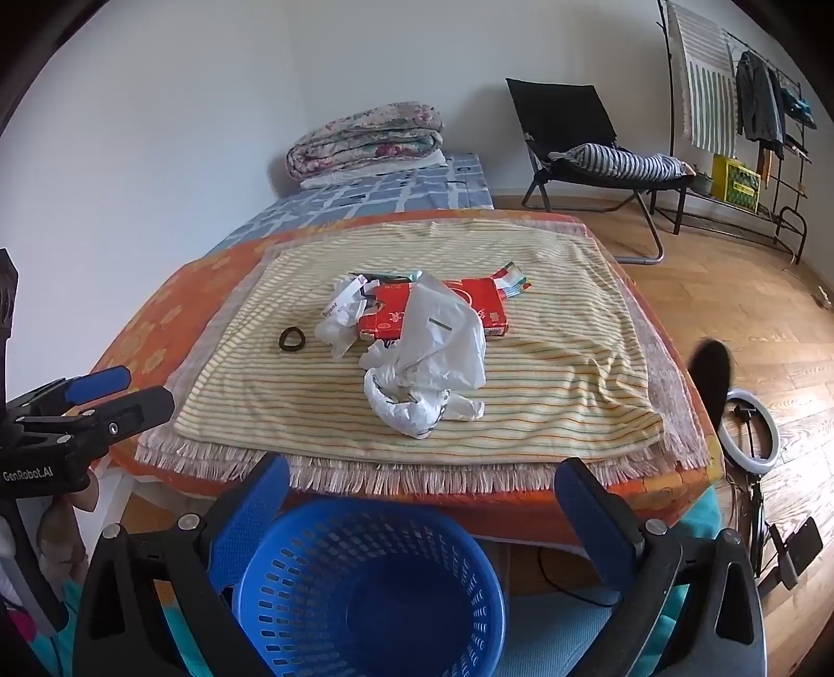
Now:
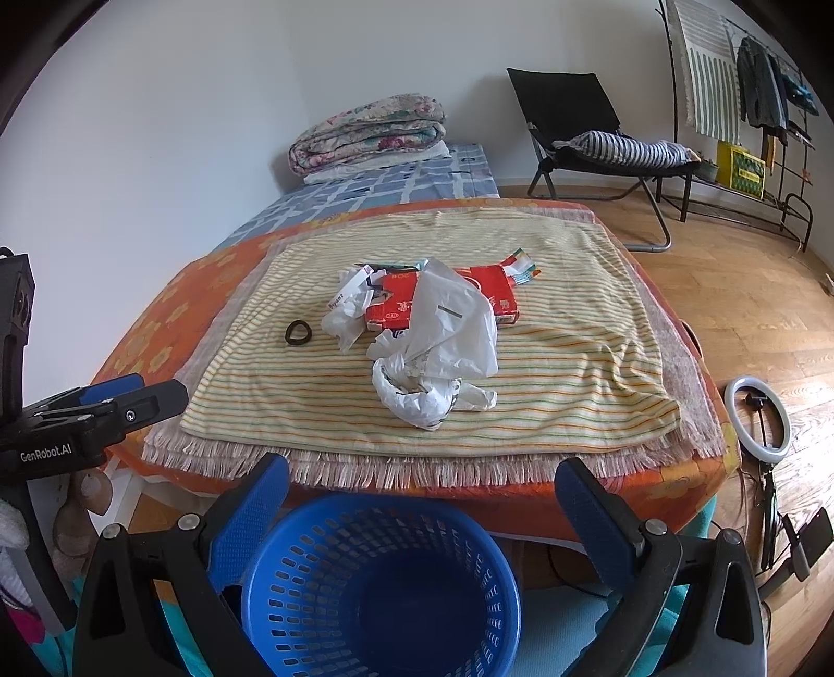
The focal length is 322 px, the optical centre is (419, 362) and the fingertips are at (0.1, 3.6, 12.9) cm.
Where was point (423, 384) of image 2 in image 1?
[413, 394]
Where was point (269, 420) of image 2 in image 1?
[262, 425]
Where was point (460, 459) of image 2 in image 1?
[447, 466]
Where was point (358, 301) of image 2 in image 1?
[351, 311]
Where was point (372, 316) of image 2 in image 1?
[365, 326]
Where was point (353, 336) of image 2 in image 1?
[346, 345]
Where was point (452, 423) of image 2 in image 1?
[440, 432]
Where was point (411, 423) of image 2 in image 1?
[401, 431]
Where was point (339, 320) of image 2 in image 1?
[332, 328]
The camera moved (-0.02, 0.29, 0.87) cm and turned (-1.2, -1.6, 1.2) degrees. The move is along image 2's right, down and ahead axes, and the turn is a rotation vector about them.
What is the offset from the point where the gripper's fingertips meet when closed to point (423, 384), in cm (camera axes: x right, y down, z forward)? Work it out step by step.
Same point in image 1: (413, 394)
Lens distortion: small
Without the rotation = (413, 394) rotated by (1.2, 1.6, -1.2) degrees = (423, 387)
Disparity in y = 387 − 384 = 3 px, too small to triangulate
Depth ≈ 24.1 cm
Right of the camera = (x − centre x) × depth ÷ focal length = (423 − 419) × 24.1 ÷ 322 = 0.3 cm
Down from the camera = (y − centre y) × depth ÷ focal length = (384 − 362) × 24.1 ÷ 322 = 1.6 cm
Offset = (right, down, depth) − fingertips = (0.3, 1.6, 24.1) − (0.1, 3.6, 12.9) = (0.2, -2.0, 11.2) cm
Between the fingers? no
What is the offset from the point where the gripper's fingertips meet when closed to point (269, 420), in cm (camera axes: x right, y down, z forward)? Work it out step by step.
Same point in image 1: (262, 425)
Lens distortion: too large to triangulate
Depth ≈ 29.0 cm
Right of the camera ≈ -14.8 cm
Down from the camera ≈ 5.7 cm
Offset = (right, down, depth) − fingertips = (-14.8, 5.7, 29.0) − (0.1, 3.6, 12.9) = (-14.9, 2.1, 16.1) cm
Between the fingers? no
